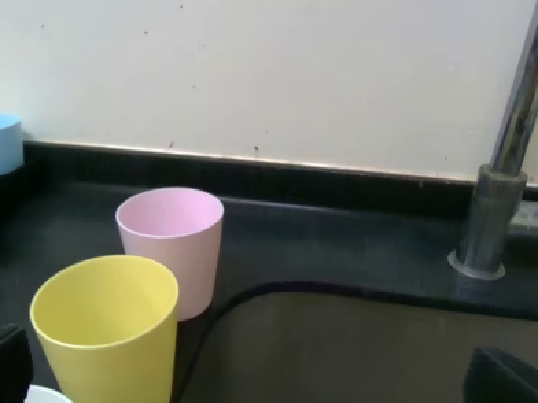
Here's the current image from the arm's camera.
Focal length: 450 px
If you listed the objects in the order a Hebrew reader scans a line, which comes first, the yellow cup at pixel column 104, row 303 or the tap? the tap
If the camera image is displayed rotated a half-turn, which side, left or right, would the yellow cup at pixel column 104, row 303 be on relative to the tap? right
